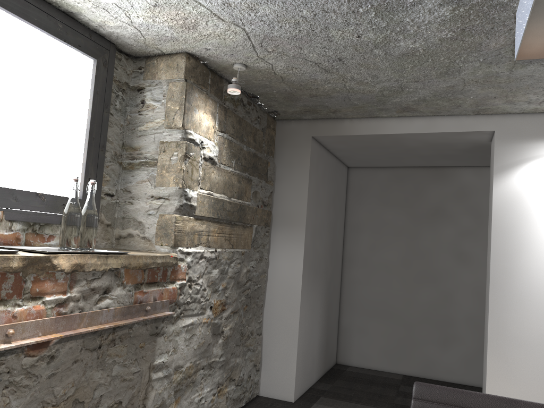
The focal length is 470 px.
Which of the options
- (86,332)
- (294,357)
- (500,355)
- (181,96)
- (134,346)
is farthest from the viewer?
(294,357)

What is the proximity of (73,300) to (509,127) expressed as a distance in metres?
2.87

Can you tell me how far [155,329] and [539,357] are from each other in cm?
238

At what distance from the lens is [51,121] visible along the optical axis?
2150 mm

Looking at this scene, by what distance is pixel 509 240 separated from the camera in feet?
10.2

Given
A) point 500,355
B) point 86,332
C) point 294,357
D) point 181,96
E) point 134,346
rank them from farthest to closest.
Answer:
point 294,357 > point 500,355 > point 181,96 > point 134,346 > point 86,332

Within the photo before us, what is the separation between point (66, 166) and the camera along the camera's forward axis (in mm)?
2246

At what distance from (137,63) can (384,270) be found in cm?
313

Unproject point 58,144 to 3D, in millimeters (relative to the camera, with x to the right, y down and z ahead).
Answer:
(-995, -278, 2193)

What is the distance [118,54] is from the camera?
253 centimetres

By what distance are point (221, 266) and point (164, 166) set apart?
0.76 meters

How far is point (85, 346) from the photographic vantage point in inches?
72.9

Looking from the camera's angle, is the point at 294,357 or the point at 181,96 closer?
the point at 181,96

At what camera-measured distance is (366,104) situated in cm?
320

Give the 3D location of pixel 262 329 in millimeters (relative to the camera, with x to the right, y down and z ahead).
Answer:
(-76, 972, 3645)

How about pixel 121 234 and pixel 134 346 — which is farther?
pixel 121 234

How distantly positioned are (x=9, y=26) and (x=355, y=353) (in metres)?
4.03

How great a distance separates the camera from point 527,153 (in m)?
3.11

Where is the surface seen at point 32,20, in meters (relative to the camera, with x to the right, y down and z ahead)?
(-1.02, -0.78, 2.00)

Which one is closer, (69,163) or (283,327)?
(69,163)

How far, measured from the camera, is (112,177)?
2.52 m

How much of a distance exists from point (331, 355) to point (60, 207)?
3.18 meters

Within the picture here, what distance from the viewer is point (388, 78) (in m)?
2.69
